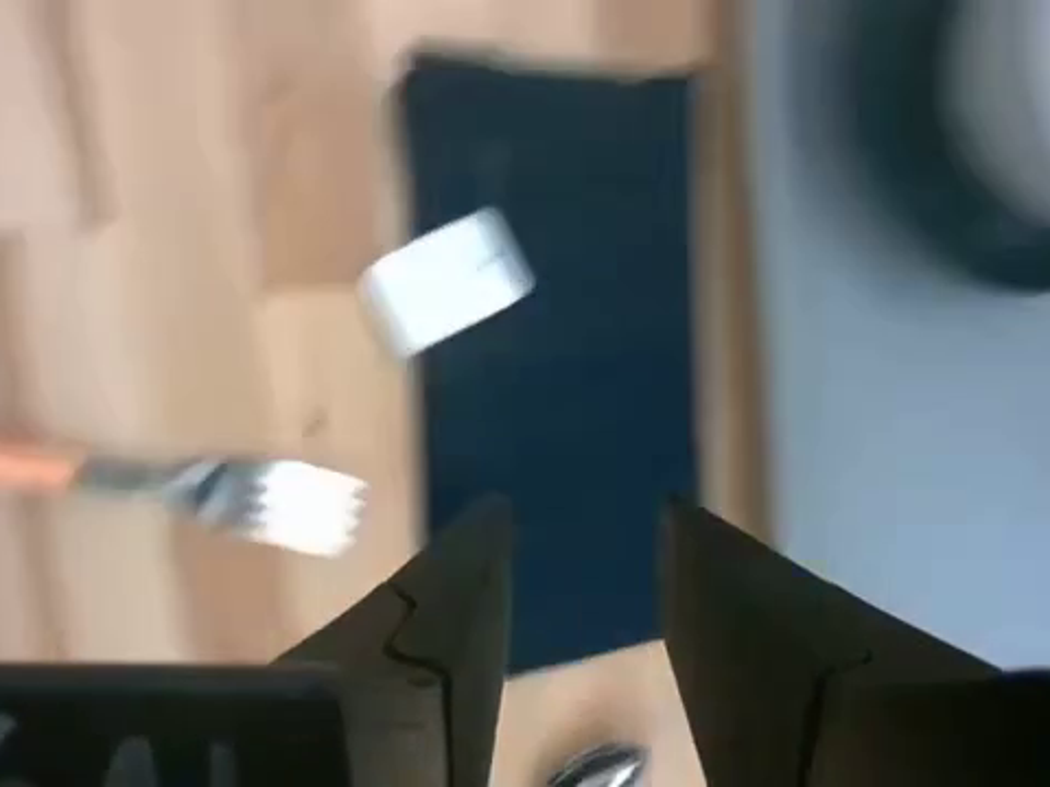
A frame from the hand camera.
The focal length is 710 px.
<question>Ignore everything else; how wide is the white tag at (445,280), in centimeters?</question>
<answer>Approximately 3.8 centimeters.</answer>
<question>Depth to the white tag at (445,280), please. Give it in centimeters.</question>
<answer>Approximately 25.4 centimeters.</answer>
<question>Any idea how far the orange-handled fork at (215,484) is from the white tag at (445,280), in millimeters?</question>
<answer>Approximately 107 millimeters.</answer>
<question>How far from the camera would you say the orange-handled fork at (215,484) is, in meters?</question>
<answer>Approximately 0.248 meters.</answer>
